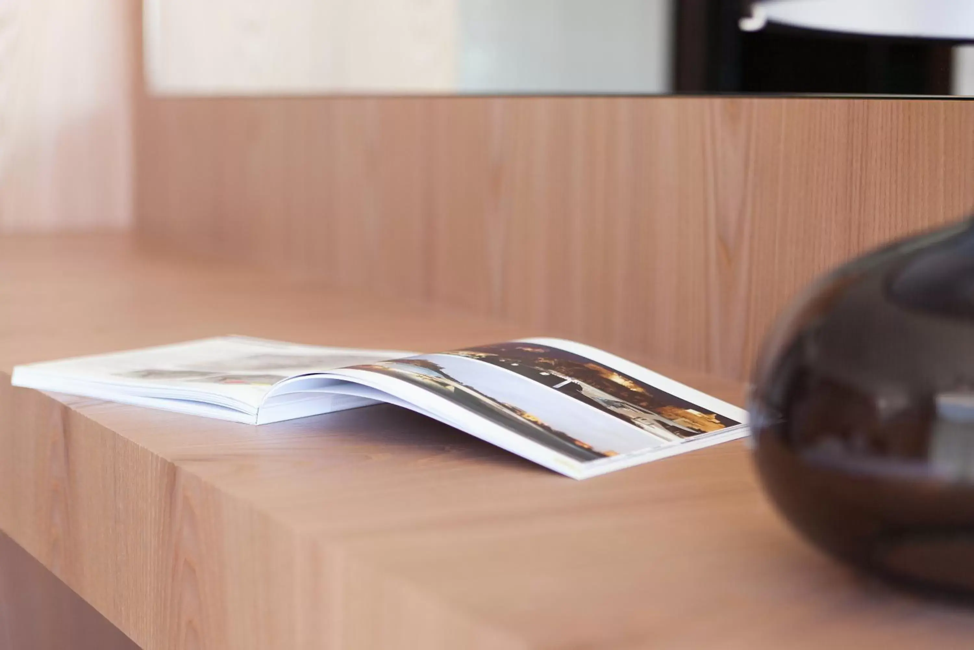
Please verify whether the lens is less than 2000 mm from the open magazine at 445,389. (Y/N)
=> Y
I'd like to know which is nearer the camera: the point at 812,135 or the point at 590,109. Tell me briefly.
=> The point at 812,135 is closer.
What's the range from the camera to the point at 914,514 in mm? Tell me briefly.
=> Roughly 733 mm from the viewpoint.
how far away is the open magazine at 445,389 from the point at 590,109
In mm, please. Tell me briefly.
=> About 445 mm, straight-line.
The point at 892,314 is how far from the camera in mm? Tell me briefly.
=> I'd say 742 mm.
